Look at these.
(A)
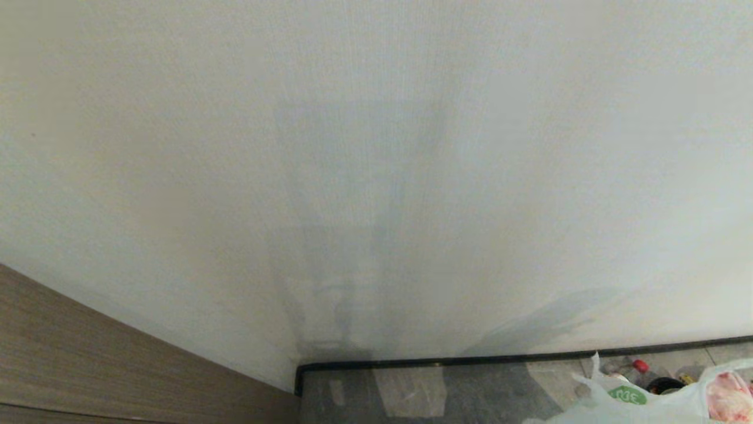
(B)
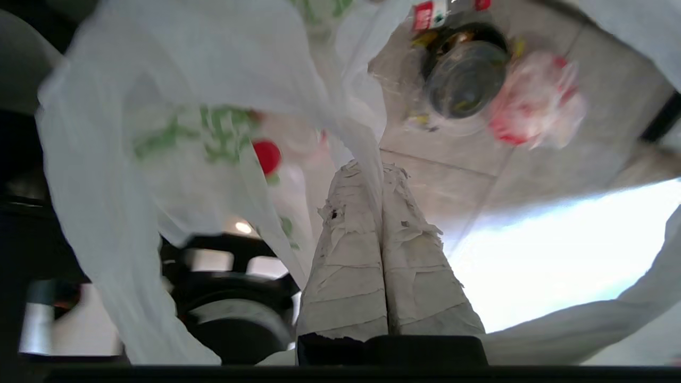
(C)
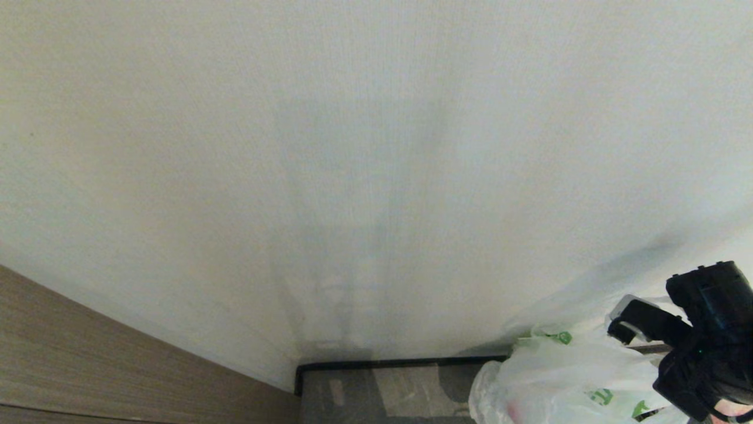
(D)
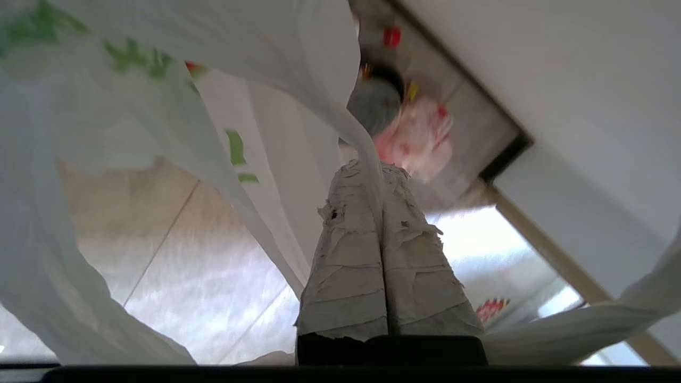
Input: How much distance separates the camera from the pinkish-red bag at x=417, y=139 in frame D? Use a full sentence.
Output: Along the camera's viewing axis, the pinkish-red bag at x=417, y=139 in frame D is 77.2 centimetres out.
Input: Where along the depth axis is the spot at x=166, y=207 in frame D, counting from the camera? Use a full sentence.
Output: From the look of it, the spot at x=166, y=207 in frame D is 64.2 centimetres from the camera.
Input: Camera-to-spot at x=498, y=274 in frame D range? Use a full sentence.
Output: The spot at x=498, y=274 in frame D is at a depth of 158.2 centimetres.
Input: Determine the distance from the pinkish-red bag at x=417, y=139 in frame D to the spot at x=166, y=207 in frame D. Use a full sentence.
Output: Measured in 3D, the distance from the pinkish-red bag at x=417, y=139 in frame D to the spot at x=166, y=207 in frame D is 53.5 centimetres.
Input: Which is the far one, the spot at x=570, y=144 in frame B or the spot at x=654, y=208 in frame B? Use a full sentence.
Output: Between the spot at x=570, y=144 in frame B and the spot at x=654, y=208 in frame B, the greater distance from the camera belongs to the spot at x=654, y=208 in frame B.
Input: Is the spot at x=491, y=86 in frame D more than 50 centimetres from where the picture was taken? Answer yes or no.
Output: yes
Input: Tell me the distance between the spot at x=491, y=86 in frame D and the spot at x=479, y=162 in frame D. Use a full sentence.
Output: The actual distance between the spot at x=491, y=86 in frame D and the spot at x=479, y=162 in frame D is close to 24.2 centimetres.
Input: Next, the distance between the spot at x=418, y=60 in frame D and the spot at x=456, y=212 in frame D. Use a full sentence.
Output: Between the spot at x=418, y=60 in frame D and the spot at x=456, y=212 in frame D, the distance is 57.6 centimetres.
